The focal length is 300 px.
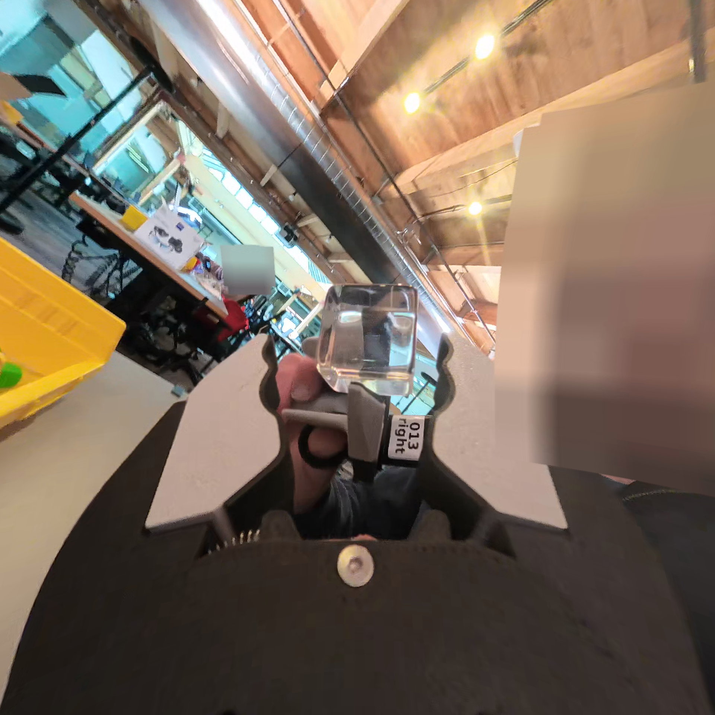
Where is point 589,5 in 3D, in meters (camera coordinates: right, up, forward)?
(1.358, 2.060, 1.755)

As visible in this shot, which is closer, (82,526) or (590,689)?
(590,689)

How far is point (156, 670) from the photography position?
0.128 ft

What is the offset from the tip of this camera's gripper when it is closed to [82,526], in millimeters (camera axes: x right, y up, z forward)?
(-54, -43, -84)

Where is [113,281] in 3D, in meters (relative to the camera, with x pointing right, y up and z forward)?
(-2.563, 0.797, 3.154)

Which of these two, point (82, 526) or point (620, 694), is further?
point (82, 526)

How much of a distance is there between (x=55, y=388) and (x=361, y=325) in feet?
1.087

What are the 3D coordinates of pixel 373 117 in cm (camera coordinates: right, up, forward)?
(18.6, 276.7, 345.3)

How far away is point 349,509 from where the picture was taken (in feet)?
1.198

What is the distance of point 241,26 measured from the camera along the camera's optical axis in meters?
2.772

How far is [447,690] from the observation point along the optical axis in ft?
0.123

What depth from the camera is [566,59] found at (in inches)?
78.96

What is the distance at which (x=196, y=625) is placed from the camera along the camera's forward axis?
0.140 feet

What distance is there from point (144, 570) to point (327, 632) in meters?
0.034

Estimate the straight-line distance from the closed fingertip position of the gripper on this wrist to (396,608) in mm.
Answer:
109

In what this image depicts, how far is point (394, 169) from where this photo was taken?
3947mm

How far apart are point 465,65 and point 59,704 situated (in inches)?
135.14

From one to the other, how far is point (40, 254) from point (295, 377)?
3750 millimetres

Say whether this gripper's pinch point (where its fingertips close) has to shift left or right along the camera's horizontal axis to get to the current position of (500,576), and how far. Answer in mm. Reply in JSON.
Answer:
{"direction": "right", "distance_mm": 23}

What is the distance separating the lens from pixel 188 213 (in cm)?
313.3

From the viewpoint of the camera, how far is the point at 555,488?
65 mm

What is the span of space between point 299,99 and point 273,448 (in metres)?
4.180

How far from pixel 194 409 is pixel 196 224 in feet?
12.729
